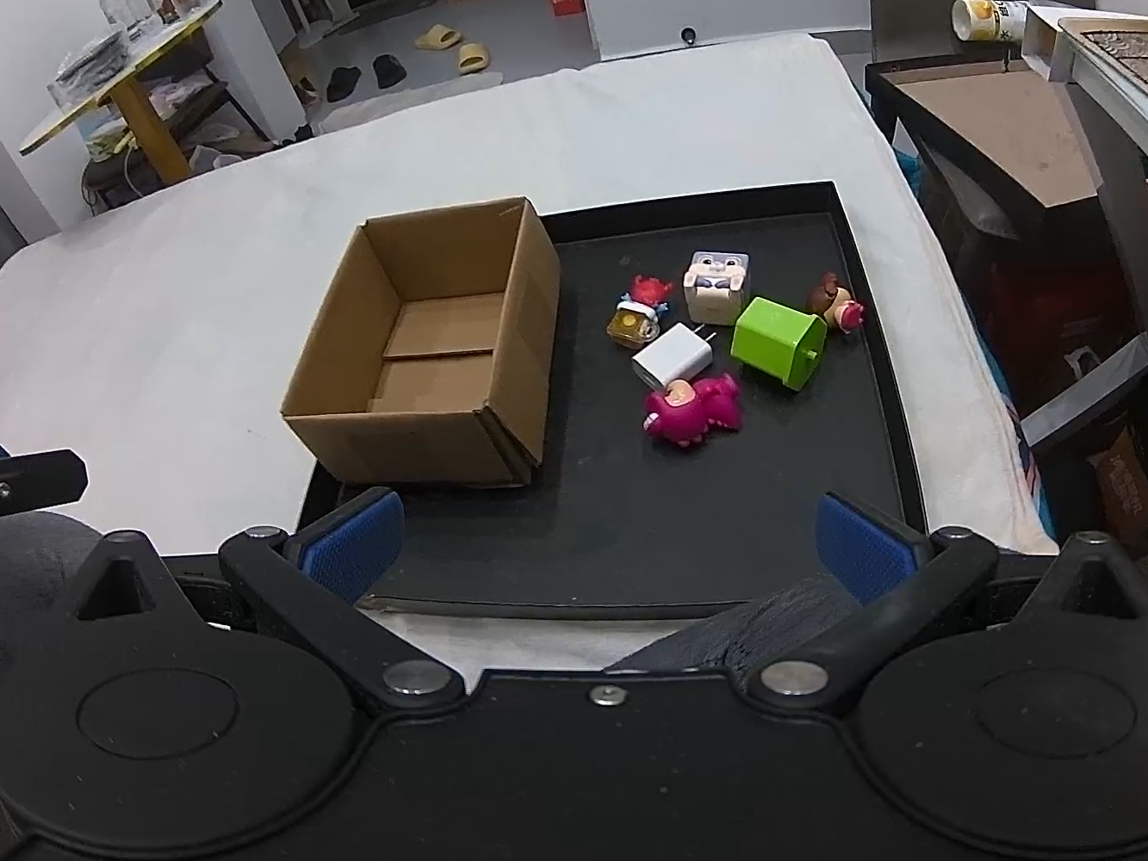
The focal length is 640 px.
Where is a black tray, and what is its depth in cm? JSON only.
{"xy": [674, 529], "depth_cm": 38.0}
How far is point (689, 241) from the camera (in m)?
0.536
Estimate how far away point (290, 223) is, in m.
0.732
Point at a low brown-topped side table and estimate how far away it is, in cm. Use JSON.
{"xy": [1010, 133], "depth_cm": 58.8}
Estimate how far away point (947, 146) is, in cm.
56.7
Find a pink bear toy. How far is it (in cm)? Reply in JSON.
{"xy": [693, 410], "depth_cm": 40.0}
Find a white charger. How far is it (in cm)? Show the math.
Location: (672, 356)
Opposite edges: (643, 382), (702, 338)
Size in the image = sqrt((702 - 643)^2 + (382 - 338)^2) = 74 px
True size ≈ 5.1 cm
Distance = focal length * true size / size in the image = 640 * 5.1 / 74 = 44.1 cm
